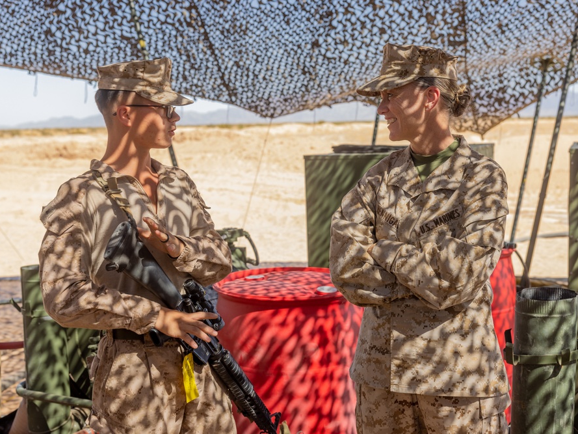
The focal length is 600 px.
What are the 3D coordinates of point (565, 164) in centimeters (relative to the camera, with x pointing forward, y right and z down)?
(2714, 1246, -237)

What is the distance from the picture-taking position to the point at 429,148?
2.00 meters

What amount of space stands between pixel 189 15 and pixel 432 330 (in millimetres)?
4096

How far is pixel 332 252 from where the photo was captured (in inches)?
79.6

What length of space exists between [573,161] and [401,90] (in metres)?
4.27

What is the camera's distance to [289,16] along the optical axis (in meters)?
5.36

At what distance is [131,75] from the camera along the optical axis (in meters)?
1.90

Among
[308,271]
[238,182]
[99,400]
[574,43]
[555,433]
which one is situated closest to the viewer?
[99,400]

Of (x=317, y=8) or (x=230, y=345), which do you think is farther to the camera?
(x=317, y=8)

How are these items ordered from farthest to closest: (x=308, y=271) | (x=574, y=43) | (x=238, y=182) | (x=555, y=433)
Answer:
(x=238, y=182) → (x=574, y=43) → (x=308, y=271) → (x=555, y=433)

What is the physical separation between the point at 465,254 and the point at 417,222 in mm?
209

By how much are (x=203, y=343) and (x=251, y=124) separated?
4517cm

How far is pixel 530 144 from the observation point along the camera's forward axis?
21.8 feet

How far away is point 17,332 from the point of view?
6.07 meters

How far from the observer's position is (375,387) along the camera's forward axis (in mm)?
1929

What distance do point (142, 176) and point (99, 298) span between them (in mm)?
454

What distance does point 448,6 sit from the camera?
5.47 m

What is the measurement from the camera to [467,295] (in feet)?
5.93

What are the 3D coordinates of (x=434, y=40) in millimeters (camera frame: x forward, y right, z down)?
(5685, 1373, -1667)

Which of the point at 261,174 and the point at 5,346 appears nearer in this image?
the point at 5,346

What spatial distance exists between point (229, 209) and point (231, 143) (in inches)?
576

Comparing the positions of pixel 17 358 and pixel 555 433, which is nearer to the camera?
pixel 555 433

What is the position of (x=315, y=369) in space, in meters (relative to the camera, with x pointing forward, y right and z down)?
(2.65, 0.12, 0.67)
